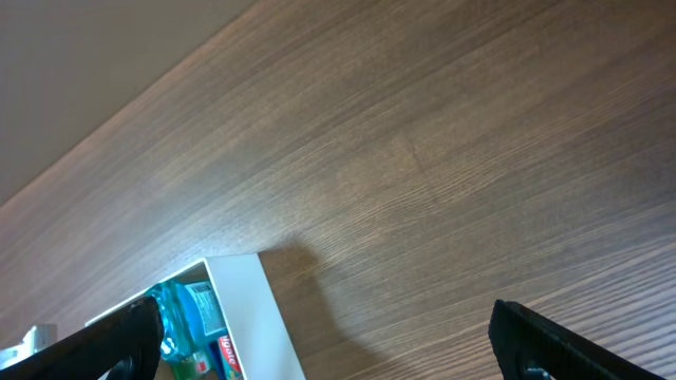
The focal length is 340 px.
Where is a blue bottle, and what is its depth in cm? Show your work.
Pixel: (193, 321)
Edge pixels: (175, 280), (196, 349)
Size in the image = √((196 − 175)² + (349 − 280)²) = 72 px
Actual size ≈ 7.1 cm
Depth = focal length × actual size ÷ size in the image = 340 × 7.1 ÷ 72 = 33.5 cm
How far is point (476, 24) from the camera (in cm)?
38.6
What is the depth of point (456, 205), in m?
0.369
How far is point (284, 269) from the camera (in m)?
0.426
